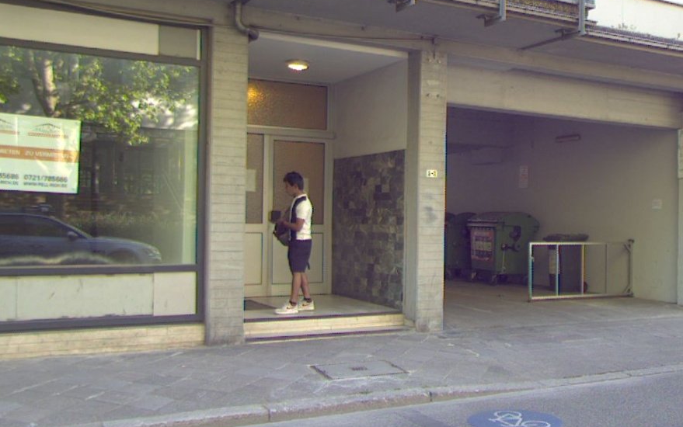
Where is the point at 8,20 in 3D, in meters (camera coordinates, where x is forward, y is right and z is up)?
(7.60, -3.13, 1.76)

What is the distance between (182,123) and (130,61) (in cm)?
84

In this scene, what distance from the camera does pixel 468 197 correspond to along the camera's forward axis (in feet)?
58.2

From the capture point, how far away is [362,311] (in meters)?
9.44

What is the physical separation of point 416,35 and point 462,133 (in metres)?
6.64

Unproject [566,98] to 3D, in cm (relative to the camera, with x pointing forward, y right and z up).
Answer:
(1110, 336, 164)

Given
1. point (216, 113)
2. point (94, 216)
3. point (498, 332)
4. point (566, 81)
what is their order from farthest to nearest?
point (94, 216) > point (566, 81) > point (498, 332) > point (216, 113)

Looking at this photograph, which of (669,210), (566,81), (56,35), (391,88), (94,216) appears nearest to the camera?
(56,35)

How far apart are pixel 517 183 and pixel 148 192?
853cm

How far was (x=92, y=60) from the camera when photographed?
855cm

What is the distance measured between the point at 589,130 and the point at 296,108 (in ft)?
19.6

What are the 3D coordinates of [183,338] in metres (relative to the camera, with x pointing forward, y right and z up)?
(8.30, -1.65, -1.28)

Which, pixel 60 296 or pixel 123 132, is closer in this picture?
pixel 60 296

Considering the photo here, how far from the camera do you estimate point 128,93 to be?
11.2 metres

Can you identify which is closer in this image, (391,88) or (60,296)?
(60,296)

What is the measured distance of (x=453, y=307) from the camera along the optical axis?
419 inches

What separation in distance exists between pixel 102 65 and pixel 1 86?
218 inches

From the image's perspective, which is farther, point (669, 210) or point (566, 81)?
point (669, 210)

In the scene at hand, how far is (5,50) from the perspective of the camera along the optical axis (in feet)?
26.4

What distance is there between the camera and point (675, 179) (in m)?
12.1

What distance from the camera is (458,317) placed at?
9.84 metres

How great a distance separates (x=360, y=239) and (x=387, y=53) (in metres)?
2.58

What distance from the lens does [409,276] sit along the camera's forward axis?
944 cm
